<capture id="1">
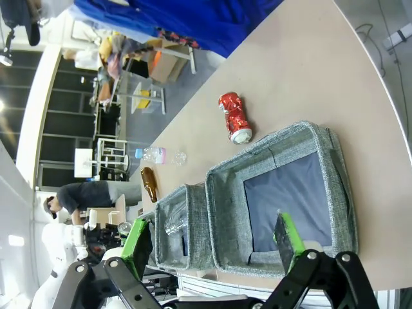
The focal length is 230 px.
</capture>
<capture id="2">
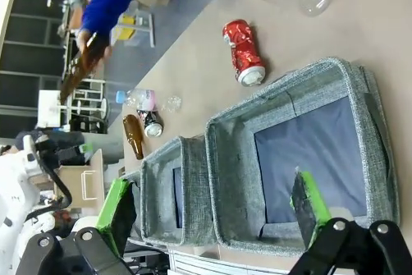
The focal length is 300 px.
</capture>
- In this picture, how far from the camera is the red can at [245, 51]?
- I'd estimate 519 millimeters.
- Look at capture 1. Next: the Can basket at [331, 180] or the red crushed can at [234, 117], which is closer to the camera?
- I'd say the Can basket.
